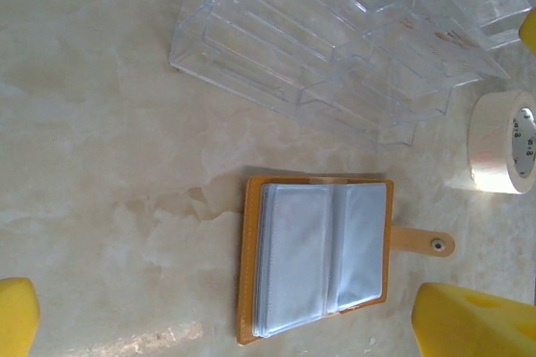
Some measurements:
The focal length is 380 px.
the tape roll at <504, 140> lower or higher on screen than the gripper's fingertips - Higher.
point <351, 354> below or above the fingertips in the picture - Below.
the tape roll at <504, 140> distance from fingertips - 0.423 m.
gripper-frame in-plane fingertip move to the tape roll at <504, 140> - Right by 0.293 m / down by 0.079 m.
